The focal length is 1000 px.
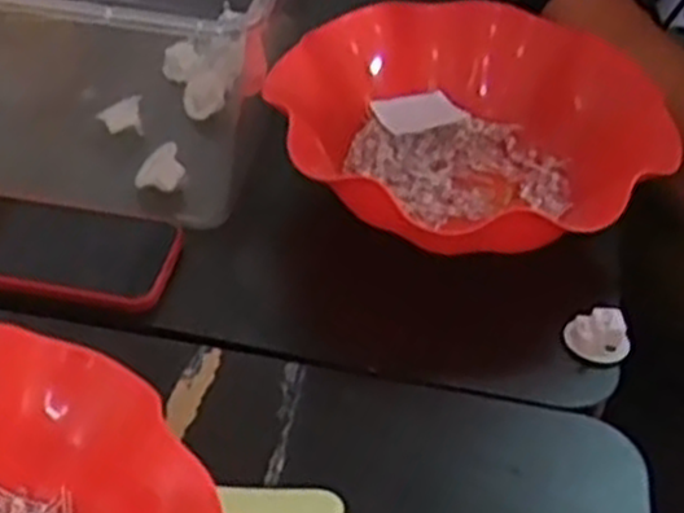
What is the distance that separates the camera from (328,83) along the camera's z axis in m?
0.608

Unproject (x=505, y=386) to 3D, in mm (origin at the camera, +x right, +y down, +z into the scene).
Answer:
(82, 65, 503)

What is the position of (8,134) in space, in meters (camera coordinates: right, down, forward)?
(-0.209, -0.077, 0.619)

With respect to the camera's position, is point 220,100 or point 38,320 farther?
point 220,100

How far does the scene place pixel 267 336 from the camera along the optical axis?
0.525 m

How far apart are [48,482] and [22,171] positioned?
0.263 m

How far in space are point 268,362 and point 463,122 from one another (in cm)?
23.3

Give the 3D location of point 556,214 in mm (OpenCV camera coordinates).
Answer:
(128, -25, 603)

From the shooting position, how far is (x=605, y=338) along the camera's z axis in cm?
51.7

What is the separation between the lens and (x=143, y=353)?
52.4cm

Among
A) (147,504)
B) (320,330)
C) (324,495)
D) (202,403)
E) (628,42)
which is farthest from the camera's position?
(628,42)

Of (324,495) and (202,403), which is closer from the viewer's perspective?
(324,495)

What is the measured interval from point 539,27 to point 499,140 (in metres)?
0.080

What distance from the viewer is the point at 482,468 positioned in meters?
0.463

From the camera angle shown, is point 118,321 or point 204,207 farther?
point 204,207

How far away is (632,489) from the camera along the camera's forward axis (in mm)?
453

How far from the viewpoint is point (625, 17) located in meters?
0.628

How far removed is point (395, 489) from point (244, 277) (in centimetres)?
16.3

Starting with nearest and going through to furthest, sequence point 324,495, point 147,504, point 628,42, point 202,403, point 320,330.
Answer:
point 147,504
point 324,495
point 202,403
point 320,330
point 628,42

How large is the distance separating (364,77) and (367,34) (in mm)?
36

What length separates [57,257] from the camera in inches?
22.59

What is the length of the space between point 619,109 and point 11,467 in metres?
0.409

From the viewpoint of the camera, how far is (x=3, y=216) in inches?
22.86
